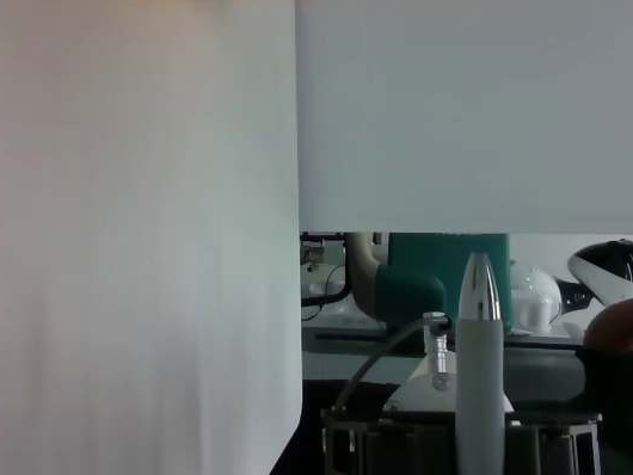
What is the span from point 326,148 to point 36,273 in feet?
1.712

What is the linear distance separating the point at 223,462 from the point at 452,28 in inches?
18.71

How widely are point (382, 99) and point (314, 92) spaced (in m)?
0.073

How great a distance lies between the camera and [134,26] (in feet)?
1.232

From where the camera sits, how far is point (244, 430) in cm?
56.7

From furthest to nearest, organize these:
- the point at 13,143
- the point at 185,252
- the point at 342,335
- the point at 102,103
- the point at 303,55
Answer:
the point at 342,335 → the point at 303,55 → the point at 185,252 → the point at 102,103 → the point at 13,143

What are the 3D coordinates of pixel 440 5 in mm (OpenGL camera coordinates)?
(124, 234, -737)

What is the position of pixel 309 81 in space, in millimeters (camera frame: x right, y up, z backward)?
(-7, 167, -776)

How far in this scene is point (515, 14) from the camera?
0.723 m

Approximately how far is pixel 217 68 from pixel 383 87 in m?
0.292

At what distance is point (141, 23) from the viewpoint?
384mm

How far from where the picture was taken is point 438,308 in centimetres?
136.7

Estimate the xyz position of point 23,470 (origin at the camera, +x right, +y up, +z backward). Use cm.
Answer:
(-11.3, -9.0, -28.2)

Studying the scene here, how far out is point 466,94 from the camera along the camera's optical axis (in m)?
0.744

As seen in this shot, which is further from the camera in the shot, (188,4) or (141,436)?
(188,4)

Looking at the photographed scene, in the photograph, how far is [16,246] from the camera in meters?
0.275

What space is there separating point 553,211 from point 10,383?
59.8 centimetres

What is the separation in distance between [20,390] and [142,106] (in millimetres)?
168

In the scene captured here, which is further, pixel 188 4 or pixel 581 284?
pixel 581 284

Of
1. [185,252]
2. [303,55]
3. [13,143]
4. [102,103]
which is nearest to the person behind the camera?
[13,143]

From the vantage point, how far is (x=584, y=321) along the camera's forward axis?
211.9 centimetres

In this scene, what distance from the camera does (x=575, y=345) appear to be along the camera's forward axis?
2.029 m
